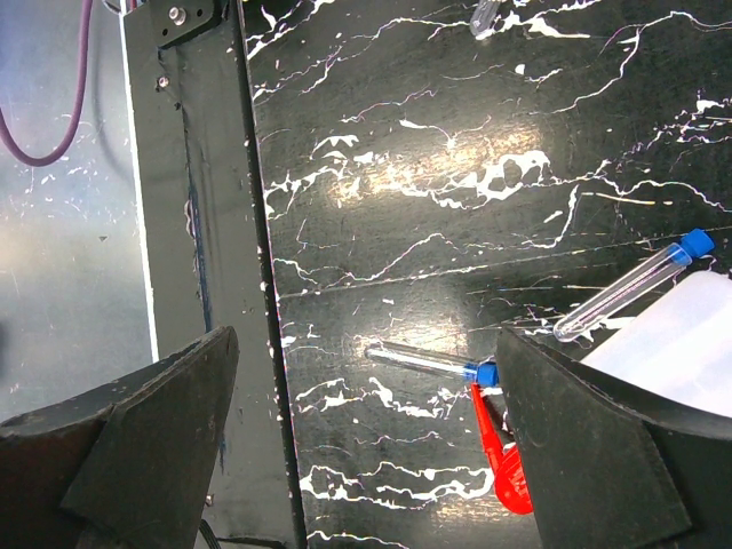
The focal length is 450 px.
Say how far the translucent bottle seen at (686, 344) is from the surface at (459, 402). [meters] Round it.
0.13 m
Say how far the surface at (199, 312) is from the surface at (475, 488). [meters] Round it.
0.25 m
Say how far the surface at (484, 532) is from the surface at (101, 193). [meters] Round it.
0.43 m
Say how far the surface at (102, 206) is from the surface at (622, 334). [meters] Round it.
0.44 m
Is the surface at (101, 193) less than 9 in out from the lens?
No
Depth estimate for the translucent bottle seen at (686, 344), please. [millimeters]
189 mm
